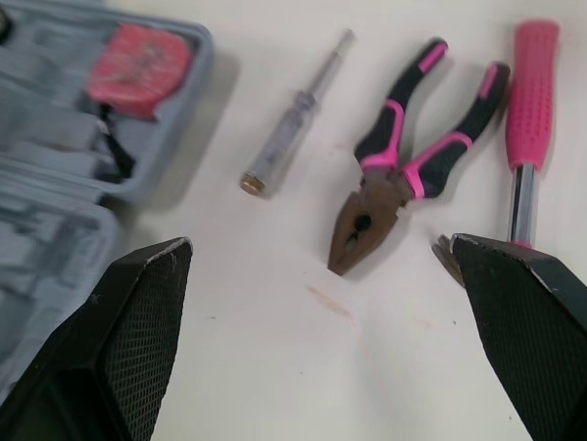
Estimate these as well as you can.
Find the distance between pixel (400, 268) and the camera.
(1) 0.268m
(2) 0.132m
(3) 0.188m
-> (3) 0.188m
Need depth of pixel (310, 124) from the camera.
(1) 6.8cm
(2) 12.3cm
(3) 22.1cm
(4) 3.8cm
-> (3) 22.1cm
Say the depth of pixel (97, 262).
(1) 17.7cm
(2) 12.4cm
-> (1) 17.7cm
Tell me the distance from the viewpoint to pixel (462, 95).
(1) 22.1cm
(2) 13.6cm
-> (1) 22.1cm
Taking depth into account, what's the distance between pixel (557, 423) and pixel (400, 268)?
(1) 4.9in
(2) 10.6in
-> (1) 4.9in
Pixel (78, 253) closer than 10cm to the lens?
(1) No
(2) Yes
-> (1) No
